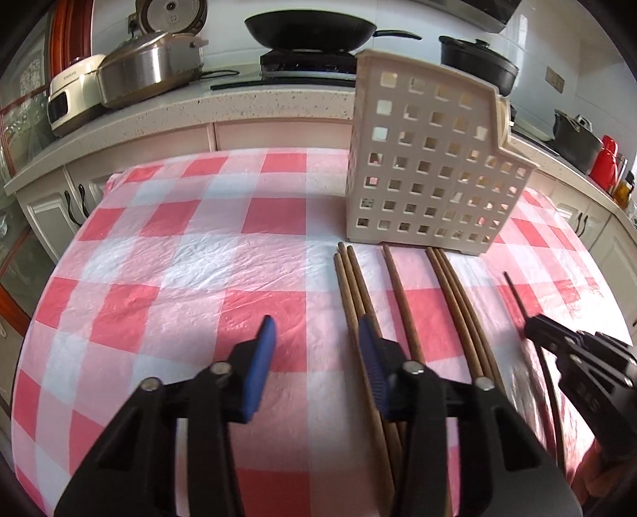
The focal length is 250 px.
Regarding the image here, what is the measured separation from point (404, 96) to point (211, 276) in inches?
7.04

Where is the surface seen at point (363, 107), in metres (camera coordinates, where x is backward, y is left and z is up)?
(-0.124, -0.027, 0.092)

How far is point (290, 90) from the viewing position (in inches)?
10.26

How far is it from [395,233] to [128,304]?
0.22 meters

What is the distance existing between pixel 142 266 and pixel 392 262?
0.21 m

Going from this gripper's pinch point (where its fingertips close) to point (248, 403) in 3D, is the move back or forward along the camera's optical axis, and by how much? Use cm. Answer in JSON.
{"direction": "back", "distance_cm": 6.4}

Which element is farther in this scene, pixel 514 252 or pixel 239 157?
pixel 239 157

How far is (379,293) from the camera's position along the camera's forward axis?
0.17 meters

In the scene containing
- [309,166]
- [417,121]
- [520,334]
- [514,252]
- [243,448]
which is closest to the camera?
[243,448]

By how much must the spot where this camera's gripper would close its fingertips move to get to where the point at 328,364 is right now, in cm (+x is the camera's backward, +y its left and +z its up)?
(-0.4, -0.7, -2.5)

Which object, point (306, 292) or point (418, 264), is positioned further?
point (418, 264)

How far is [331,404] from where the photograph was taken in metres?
0.12

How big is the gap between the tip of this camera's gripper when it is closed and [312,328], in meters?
0.02

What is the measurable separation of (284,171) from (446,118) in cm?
20.9

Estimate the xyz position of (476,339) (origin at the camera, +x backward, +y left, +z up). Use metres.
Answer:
(-0.141, -0.112, -0.054)

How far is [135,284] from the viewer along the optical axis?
0.16 meters

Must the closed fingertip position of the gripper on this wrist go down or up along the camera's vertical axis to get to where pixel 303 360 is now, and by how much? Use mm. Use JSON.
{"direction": "down", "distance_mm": 23}

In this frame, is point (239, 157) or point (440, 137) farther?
point (239, 157)

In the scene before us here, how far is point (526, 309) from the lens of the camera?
0.16 metres

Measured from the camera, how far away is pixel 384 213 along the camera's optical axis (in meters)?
0.18

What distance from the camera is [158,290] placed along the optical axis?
0.524ft

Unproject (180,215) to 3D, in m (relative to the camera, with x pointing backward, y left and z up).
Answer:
(-0.223, 0.141, 0.048)

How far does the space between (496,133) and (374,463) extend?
212 millimetres

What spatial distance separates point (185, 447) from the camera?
9.1 cm

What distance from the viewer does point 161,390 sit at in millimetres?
62

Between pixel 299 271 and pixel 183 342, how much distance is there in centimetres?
9.7

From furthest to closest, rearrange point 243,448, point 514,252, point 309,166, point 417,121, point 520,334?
point 309,166 > point 514,252 > point 520,334 > point 417,121 > point 243,448
